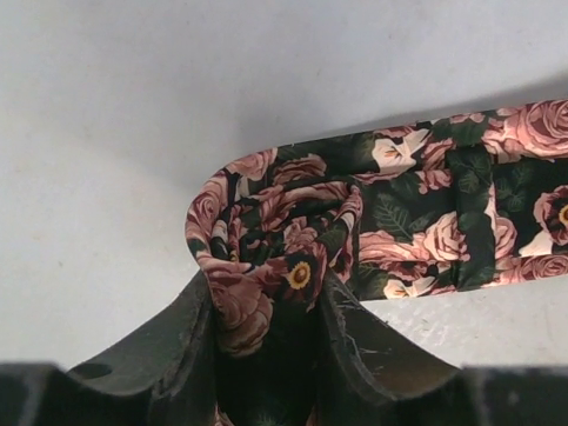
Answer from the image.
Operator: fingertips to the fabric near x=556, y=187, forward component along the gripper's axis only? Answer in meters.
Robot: 0.029
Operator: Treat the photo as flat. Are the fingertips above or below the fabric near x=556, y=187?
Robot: below
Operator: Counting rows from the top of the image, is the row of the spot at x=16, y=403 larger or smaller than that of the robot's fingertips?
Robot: larger
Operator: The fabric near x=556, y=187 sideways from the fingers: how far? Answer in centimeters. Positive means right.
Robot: +9.3
